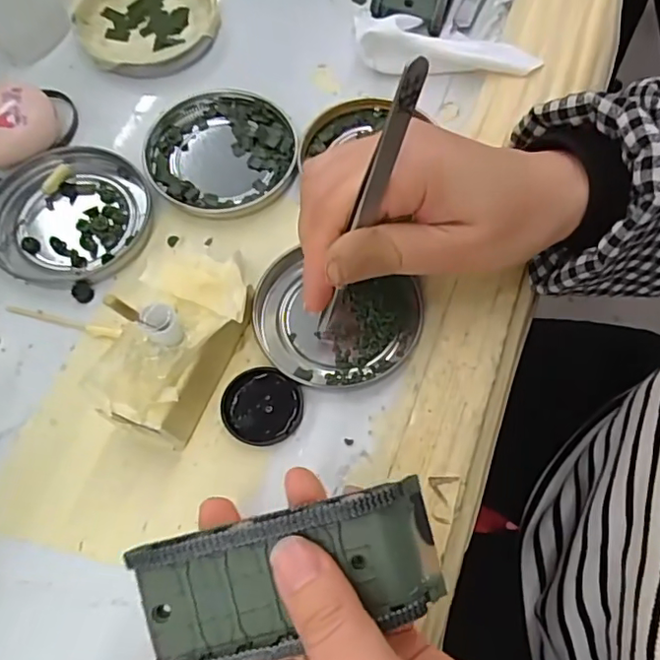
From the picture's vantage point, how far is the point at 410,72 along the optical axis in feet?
0.612

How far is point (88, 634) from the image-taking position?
232mm

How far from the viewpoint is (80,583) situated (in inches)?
9.46

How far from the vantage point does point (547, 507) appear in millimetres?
362

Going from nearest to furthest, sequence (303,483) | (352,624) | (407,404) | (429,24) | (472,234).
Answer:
1. (352,624)
2. (303,483)
3. (472,234)
4. (407,404)
5. (429,24)

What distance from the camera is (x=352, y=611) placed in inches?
6.35

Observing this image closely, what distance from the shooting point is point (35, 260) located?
12.10 inches

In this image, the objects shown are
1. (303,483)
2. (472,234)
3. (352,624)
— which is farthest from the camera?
(472,234)

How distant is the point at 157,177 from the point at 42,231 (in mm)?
63

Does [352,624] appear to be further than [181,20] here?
No

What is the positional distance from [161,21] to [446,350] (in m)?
0.272

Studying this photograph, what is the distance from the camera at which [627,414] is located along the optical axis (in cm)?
27.4

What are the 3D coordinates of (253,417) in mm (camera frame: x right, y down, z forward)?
(-34, 41, 262)

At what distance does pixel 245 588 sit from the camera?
0.181m

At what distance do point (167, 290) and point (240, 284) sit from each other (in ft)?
0.102

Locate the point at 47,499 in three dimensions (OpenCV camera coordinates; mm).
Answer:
(-120, 74, 255)

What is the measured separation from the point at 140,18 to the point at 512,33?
0.226 metres

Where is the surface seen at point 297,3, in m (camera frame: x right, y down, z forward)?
(-0.017, -0.202, 0.378)

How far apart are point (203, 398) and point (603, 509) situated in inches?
7.95

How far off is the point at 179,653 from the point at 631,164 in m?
0.256

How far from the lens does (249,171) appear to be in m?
0.323

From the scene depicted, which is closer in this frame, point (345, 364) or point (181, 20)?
point (345, 364)

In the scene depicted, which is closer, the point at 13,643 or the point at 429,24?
the point at 13,643
